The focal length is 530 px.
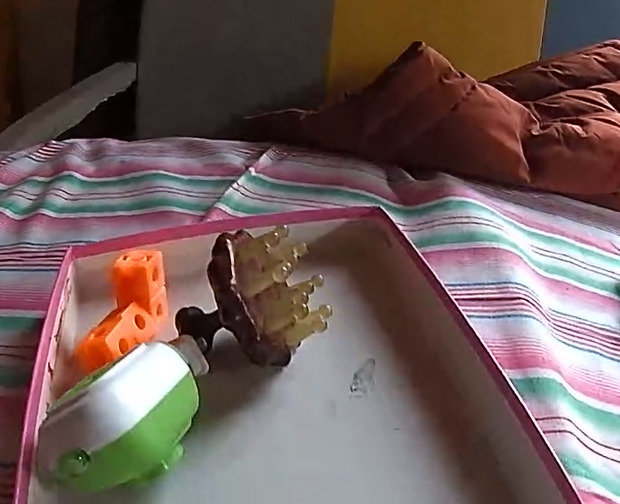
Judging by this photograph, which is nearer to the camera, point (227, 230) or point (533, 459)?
point (533, 459)

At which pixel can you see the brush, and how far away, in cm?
(259, 299), 21.8 cm

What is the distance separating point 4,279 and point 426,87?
0.346 meters

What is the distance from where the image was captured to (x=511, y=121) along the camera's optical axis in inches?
17.41

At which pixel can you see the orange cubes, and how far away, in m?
(122,312), 0.233 m

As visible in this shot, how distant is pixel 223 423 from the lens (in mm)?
212

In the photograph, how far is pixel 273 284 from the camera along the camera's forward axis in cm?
22.4

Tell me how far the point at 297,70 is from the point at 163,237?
2.461ft

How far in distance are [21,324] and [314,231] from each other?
0.184m

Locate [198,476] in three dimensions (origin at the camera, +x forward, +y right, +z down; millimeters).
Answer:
(189, -45, 85)

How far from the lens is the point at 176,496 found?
0.592ft

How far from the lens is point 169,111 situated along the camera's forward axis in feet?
3.357

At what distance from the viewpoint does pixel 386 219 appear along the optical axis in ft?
1.019

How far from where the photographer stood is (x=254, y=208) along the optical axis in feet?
1.241

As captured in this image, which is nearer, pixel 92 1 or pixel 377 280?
pixel 377 280

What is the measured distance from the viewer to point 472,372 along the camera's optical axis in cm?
21.9

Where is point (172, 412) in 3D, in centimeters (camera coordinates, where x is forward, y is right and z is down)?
(17.1, -4.8, 5.3)

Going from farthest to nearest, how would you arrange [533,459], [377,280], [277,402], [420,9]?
[420,9]
[377,280]
[277,402]
[533,459]

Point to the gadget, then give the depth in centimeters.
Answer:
(122, 419), 15.5 centimeters

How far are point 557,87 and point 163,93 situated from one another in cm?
72.4
